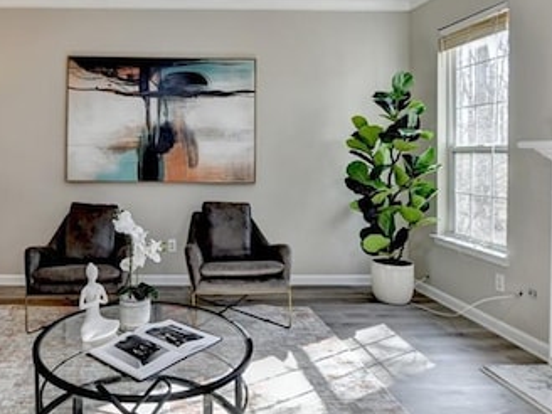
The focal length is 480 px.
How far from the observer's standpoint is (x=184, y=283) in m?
4.68

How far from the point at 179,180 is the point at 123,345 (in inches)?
108

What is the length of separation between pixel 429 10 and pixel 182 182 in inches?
110

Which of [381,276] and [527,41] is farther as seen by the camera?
[381,276]

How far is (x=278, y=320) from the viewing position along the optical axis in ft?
12.8

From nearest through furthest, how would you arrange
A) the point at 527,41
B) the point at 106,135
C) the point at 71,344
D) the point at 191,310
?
the point at 71,344 → the point at 191,310 → the point at 527,41 → the point at 106,135

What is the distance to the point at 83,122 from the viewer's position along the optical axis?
4.31 metres

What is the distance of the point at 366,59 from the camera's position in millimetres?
4866

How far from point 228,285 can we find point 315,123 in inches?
76.8

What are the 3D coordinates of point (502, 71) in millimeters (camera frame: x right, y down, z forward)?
(1639, -1029, 3876)

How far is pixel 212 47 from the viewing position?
179 inches

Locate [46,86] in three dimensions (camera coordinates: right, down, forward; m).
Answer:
(-2.20, -1.15, 4.23)

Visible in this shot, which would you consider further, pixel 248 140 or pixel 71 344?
pixel 248 140

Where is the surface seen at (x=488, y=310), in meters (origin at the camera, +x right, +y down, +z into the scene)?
(1.53, 0.74, 4.05)

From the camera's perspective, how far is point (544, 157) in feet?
11.3

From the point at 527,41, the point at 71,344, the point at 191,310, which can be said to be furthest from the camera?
the point at 527,41

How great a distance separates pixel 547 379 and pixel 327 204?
225 cm

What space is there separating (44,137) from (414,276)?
3732 mm

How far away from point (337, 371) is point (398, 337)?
78cm

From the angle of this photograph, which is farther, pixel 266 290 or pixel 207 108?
pixel 207 108

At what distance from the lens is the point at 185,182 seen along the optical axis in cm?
458

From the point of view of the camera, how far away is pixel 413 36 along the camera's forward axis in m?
4.91

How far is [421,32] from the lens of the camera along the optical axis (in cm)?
476
